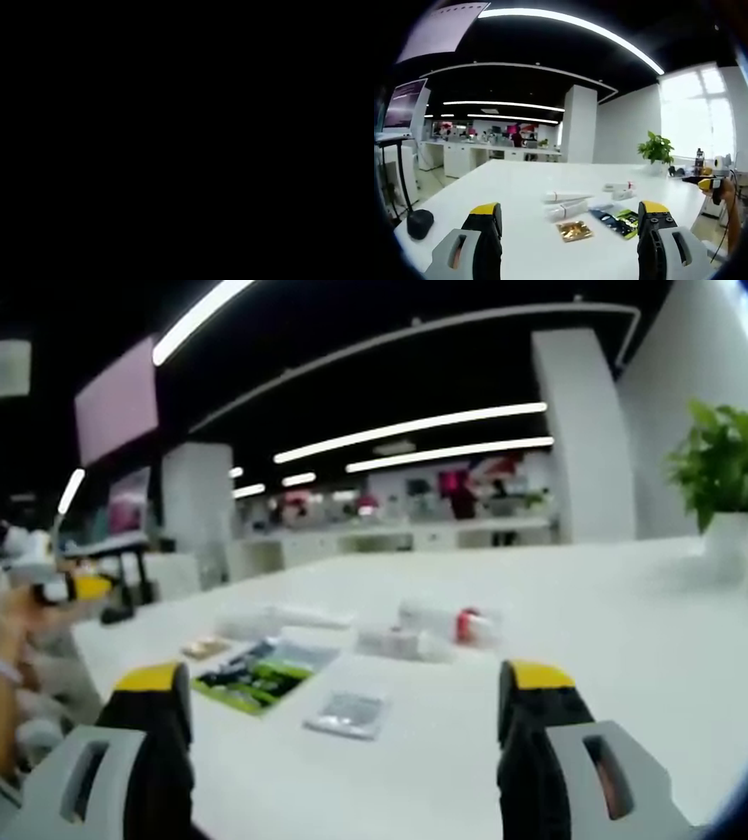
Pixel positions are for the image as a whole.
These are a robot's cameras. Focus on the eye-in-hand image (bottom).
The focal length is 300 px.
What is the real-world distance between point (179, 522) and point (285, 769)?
15.877 ft

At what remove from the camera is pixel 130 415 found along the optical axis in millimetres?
666

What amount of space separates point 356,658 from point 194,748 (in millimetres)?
236

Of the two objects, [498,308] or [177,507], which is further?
[177,507]

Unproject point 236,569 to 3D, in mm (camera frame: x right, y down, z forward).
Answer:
(-1751, 139, 3552)

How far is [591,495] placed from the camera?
2.189m

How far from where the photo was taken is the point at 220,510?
4.215 meters

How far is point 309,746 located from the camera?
20.7 cm

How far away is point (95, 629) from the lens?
40.5 centimetres

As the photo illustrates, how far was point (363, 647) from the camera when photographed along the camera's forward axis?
39.6cm

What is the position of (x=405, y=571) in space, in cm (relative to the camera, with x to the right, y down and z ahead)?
(9.8, 3.3, 92.5)

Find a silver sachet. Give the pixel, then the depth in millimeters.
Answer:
(348, 713), 253 millimeters

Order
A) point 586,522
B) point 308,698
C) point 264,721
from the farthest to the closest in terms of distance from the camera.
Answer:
point 586,522, point 308,698, point 264,721

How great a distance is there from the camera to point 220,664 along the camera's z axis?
1.145ft

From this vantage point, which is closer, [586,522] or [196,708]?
[196,708]

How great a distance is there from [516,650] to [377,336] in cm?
299.5

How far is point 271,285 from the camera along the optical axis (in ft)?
5.197

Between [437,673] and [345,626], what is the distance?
0.208 metres
